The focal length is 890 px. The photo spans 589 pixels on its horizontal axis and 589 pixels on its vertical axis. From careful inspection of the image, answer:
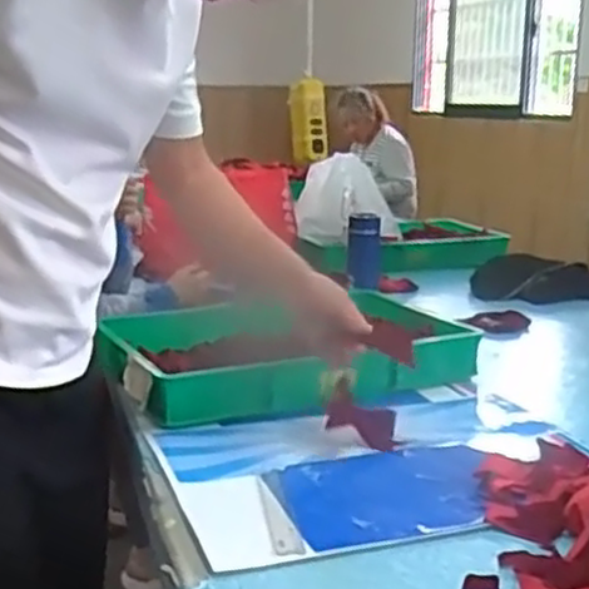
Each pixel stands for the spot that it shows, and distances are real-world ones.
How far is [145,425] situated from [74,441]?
10.9 centimetres

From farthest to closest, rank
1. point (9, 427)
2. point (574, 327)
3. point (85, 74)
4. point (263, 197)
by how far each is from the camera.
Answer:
point (263, 197) > point (574, 327) > point (9, 427) > point (85, 74)

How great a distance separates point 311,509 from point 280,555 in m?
0.107

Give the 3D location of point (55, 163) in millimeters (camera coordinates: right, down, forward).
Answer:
(-262, -143, 989)

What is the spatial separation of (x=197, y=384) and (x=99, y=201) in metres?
0.309

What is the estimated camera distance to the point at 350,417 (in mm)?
1138

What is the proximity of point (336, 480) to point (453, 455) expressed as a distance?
16.3cm

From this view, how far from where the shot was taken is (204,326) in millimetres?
1538

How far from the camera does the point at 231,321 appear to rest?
1.558 metres

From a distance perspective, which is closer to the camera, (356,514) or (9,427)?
(356,514)

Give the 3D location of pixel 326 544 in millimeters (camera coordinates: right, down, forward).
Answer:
(34, 263, 923)

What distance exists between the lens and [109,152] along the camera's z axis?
1058 millimetres

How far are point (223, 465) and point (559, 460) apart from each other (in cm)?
41.1

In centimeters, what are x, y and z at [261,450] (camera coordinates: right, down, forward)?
(-4.3, 20.3, 114.9)

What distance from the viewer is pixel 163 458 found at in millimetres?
1106

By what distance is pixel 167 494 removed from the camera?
3.289 ft

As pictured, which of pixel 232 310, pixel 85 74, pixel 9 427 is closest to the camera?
pixel 85 74

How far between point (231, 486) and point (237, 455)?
0.105m

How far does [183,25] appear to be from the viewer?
112.0 cm

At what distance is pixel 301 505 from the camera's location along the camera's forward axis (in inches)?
38.94

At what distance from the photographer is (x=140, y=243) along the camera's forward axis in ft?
8.029

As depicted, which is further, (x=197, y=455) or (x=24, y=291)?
(x=197, y=455)

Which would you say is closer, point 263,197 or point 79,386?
point 79,386
